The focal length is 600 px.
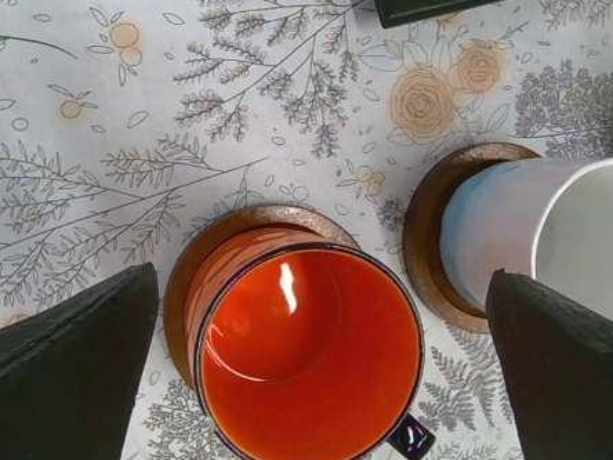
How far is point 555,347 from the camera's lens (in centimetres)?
10.9

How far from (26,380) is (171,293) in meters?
0.20

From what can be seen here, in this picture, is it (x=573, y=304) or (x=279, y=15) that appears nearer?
(x=573, y=304)

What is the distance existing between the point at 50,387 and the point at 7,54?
0.22m

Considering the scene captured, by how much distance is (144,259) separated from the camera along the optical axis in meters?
0.29

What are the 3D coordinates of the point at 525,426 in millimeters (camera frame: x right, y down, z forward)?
(47, 42, 126)

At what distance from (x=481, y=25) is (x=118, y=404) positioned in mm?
288

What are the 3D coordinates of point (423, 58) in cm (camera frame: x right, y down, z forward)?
(6.4, -9.4, 32.0)

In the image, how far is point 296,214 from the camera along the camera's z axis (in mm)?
302

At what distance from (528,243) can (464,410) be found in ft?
0.49

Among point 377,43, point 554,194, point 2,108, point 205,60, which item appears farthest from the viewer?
point 377,43

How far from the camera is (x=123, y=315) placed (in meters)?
0.13

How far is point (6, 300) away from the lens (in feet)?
0.90

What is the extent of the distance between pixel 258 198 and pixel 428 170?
9.7 cm

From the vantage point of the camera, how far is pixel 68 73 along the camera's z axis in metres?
0.27

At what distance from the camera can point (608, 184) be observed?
27.3cm

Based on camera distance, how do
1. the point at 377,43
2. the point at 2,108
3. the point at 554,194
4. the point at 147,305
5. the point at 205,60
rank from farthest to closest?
the point at 377,43 > the point at 205,60 > the point at 2,108 > the point at 554,194 > the point at 147,305

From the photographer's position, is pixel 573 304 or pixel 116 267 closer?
pixel 573 304

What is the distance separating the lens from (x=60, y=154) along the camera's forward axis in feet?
0.90

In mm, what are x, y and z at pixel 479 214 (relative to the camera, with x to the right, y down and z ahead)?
(83, -7, 282)

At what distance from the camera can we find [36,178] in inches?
10.77

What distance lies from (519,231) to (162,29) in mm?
188

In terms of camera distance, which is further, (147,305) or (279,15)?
(279,15)
